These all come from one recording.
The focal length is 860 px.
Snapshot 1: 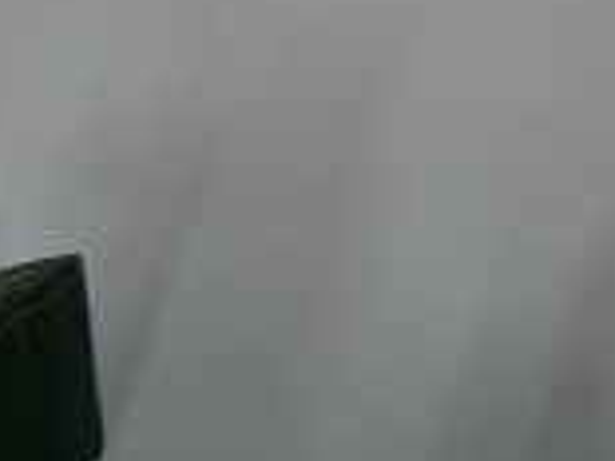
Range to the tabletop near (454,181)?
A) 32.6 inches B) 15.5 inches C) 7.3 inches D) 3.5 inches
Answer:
C
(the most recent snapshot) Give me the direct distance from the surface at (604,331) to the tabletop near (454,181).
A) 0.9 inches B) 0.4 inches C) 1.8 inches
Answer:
C
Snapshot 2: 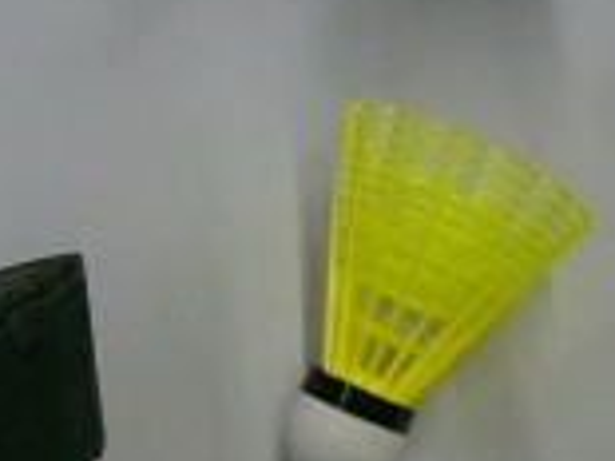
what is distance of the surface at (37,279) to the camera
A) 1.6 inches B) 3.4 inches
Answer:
B
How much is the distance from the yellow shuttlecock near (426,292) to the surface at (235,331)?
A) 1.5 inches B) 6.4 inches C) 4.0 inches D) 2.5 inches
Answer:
D
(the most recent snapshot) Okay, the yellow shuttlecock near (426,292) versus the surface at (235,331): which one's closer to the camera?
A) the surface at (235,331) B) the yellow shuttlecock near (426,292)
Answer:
B
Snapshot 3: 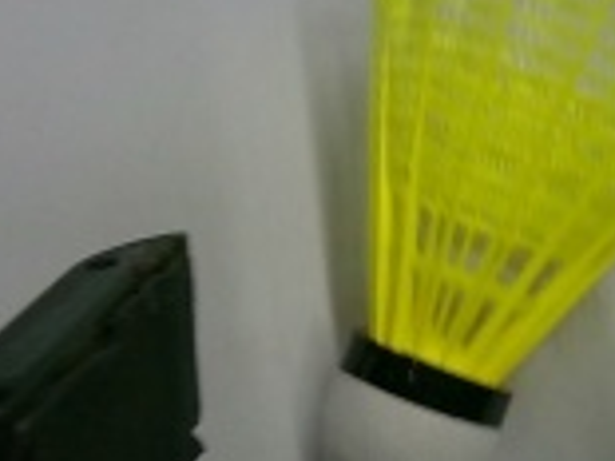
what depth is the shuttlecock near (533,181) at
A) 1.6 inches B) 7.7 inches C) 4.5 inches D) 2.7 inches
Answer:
C
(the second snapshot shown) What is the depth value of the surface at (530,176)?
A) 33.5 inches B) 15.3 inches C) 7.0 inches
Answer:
C
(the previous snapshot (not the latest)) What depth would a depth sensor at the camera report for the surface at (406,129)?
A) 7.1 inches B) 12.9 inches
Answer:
A
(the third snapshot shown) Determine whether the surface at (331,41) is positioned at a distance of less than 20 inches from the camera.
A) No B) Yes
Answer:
B
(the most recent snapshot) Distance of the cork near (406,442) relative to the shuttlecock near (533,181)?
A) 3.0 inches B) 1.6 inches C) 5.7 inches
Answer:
B
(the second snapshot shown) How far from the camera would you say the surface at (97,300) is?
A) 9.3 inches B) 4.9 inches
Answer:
A
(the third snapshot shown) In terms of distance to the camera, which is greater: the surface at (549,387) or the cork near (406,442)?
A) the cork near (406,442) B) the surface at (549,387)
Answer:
B
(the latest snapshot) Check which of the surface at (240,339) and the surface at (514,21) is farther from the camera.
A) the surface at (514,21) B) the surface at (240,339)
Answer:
B
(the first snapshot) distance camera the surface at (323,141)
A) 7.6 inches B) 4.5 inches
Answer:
A
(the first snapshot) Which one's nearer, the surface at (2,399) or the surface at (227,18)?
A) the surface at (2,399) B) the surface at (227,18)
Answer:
A
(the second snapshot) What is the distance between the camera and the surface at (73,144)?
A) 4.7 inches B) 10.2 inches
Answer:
B
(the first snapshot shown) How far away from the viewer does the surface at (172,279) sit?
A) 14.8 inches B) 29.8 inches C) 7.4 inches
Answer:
C
